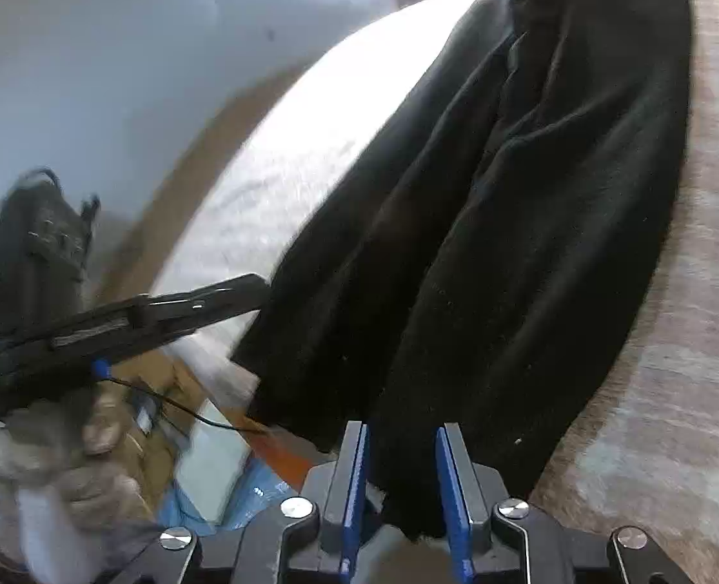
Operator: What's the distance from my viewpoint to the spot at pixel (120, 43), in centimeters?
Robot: Approximately 167.2cm
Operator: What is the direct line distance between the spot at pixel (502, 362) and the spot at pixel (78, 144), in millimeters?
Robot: Approximately 2449mm
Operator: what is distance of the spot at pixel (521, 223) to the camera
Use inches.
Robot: Approximately 7.0in
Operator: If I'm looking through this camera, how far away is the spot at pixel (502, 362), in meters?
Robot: Approximately 0.153m
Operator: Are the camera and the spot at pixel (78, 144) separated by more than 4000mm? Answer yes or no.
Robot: No
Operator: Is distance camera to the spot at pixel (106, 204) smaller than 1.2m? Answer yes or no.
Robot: No
